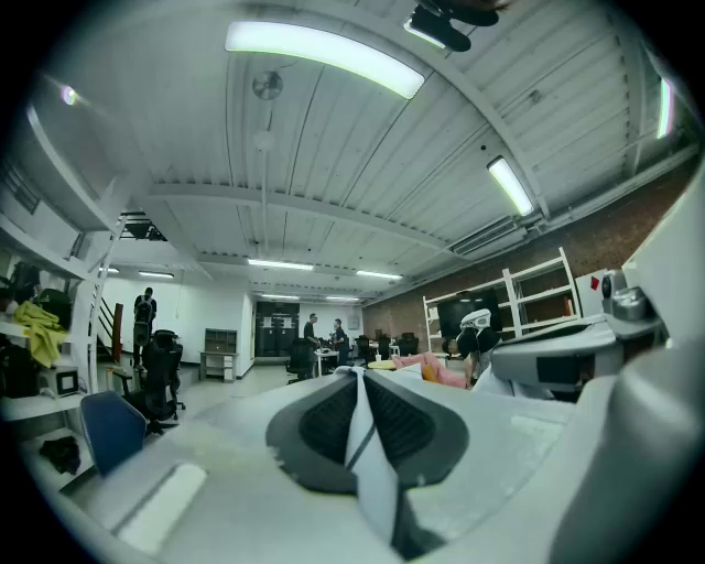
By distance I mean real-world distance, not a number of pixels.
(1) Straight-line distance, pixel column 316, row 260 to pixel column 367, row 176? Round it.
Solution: 8 ft
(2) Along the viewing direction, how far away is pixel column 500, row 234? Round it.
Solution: 8 ft
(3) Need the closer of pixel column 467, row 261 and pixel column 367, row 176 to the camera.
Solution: Pixel column 367, row 176
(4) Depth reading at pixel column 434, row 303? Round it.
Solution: 13 ft
